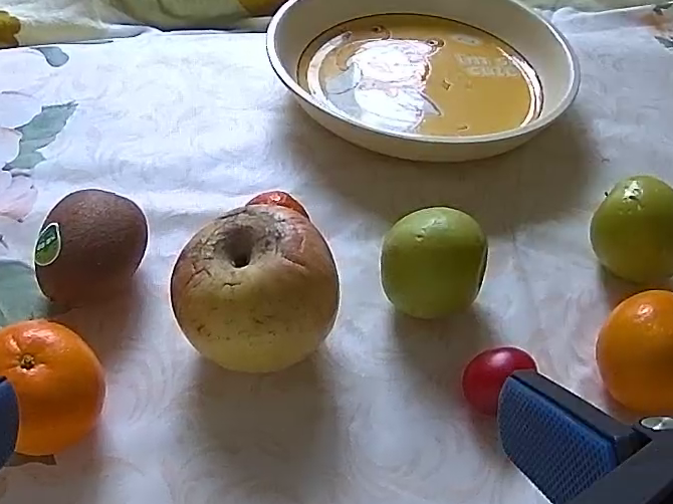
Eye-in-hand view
Operator: If a grasp were aimed at the exact centre of this view, on which side of the kiwi would the gripper close, right or left?
Robot: Right.
Operator: If the image centre were the origin and the x-axis pointed right, would the kiwi's x value be negative or positive?
Robot: Negative.
